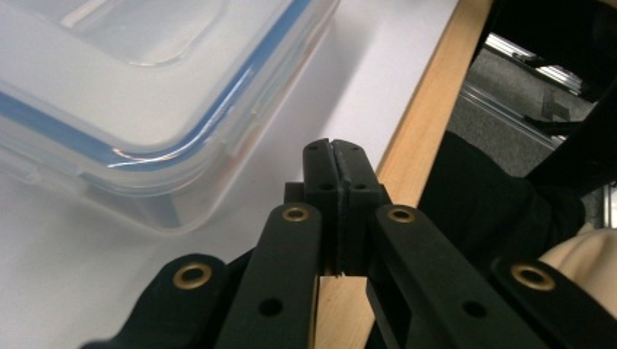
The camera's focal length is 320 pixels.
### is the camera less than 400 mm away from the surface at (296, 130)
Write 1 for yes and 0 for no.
1

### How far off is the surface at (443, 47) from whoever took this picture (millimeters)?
259 mm

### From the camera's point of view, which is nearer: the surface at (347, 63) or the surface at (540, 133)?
The surface at (347, 63)

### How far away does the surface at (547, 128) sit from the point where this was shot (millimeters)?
1182 mm

